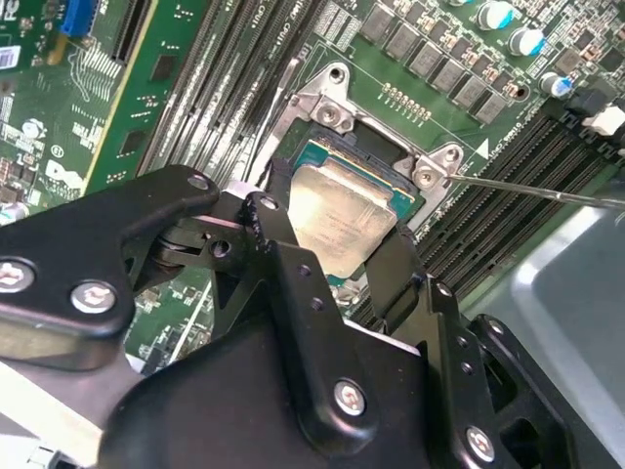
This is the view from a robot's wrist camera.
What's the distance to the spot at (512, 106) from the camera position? Approximately 0.146m.
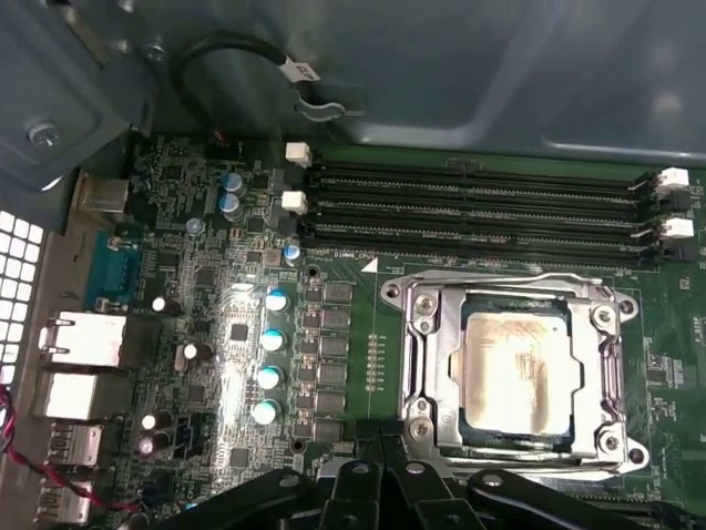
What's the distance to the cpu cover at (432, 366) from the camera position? Approximately 0.164m.
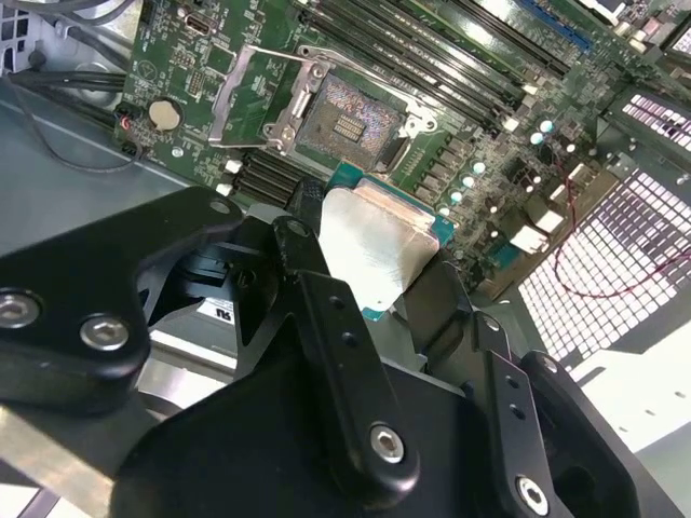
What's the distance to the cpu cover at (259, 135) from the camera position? Approximately 0.296m.
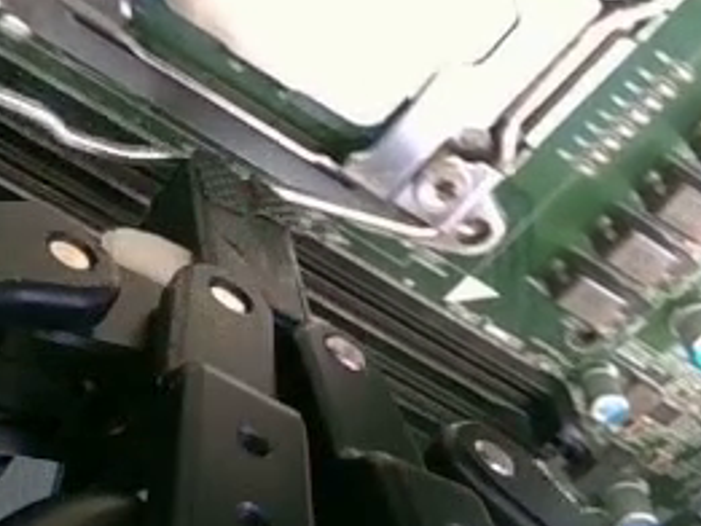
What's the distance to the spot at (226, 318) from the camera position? Approximately 0.115m.
